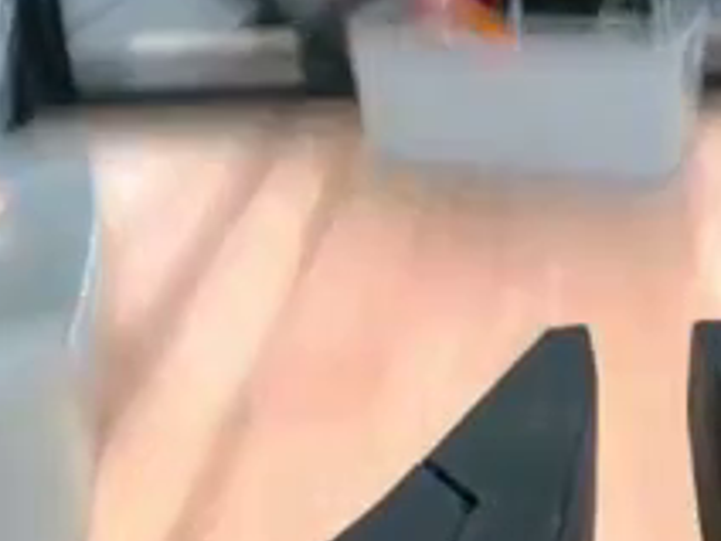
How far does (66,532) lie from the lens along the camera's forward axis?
362mm

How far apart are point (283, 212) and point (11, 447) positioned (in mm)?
280

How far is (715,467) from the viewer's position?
0.090 meters

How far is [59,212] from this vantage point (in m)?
0.495

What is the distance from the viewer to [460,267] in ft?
1.692

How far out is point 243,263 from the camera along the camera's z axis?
54.4cm

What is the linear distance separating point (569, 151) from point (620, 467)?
0.828 ft

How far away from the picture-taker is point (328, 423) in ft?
1.359

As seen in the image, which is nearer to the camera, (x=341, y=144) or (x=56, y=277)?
(x=56, y=277)

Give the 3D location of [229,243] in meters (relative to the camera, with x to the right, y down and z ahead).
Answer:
(-0.063, -0.015, 0.566)

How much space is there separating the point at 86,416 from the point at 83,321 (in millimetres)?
31

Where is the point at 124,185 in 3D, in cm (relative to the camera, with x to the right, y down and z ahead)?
(-13.2, -5.0, 65.4)

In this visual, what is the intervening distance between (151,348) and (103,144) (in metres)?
0.283

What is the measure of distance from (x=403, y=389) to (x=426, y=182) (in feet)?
0.690

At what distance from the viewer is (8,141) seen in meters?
0.752

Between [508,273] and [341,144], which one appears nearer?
[508,273]

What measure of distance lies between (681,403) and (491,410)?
0.337m

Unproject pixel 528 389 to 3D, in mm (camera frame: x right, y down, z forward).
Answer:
(14, 9, 87)

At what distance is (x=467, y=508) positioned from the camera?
0.068 m

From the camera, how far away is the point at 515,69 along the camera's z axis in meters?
0.574
